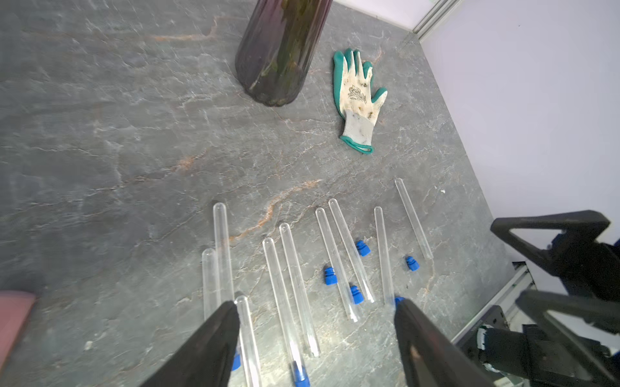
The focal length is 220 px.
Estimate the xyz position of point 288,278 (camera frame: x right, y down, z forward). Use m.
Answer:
(-0.029, 0.103, 0.272)

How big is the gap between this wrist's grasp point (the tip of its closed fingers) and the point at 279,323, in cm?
18.7

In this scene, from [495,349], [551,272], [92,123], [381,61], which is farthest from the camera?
[381,61]

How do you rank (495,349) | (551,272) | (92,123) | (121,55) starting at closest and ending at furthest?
(551,272) → (92,123) → (121,55) → (495,349)

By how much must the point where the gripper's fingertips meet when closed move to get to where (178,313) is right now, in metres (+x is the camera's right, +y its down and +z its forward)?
(-0.131, 0.062, 0.117)

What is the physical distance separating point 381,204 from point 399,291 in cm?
13.4

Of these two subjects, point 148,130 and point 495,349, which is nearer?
point 148,130

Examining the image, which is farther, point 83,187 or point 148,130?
point 148,130

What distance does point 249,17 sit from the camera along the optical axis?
14.44 inches

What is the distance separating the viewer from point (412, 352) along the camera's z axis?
0.264 ft

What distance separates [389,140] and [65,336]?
0.502 meters

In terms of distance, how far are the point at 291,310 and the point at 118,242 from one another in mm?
192

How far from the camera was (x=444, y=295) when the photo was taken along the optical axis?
15.66 inches

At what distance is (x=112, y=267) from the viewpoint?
200 mm

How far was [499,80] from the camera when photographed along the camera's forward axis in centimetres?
55.6

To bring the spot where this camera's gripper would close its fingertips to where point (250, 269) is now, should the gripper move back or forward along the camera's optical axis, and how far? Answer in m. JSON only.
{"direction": "forward", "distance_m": 0.159}

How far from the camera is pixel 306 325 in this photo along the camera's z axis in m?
0.266

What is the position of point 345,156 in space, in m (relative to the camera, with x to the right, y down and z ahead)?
(0.058, -0.056, 0.379)

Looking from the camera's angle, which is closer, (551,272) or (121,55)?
(551,272)

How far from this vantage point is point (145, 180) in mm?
231

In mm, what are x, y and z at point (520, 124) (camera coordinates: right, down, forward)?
(514, -155, 537)

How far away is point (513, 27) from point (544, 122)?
0.228 metres

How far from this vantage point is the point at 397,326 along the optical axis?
93 millimetres

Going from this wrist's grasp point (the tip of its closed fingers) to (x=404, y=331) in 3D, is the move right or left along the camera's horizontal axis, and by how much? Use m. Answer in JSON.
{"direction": "right", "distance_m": 0.036}

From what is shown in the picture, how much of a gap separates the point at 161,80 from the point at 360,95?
322 mm

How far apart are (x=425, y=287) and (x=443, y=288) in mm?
50

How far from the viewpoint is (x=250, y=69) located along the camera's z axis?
293 mm
